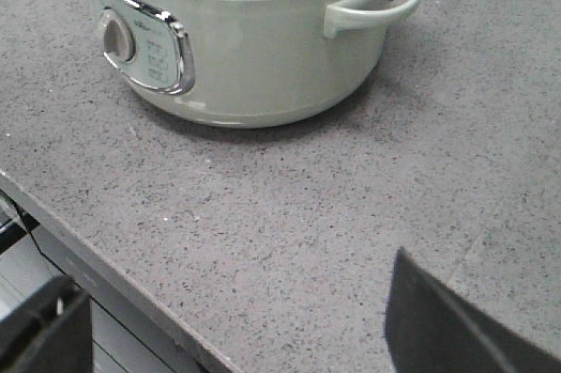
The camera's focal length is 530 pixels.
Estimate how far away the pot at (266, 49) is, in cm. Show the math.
Actual size ≈ 20.2 cm
Opposite edges: (96, 24), (392, 24)
Apparent size = 392 - 96 = 296 px
Distance = focal length * actual size / apparent size = 530 * 20.2 / 296 = 36.2 cm
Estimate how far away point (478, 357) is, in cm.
7.8
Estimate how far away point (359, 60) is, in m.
0.398
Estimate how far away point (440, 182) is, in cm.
39.9
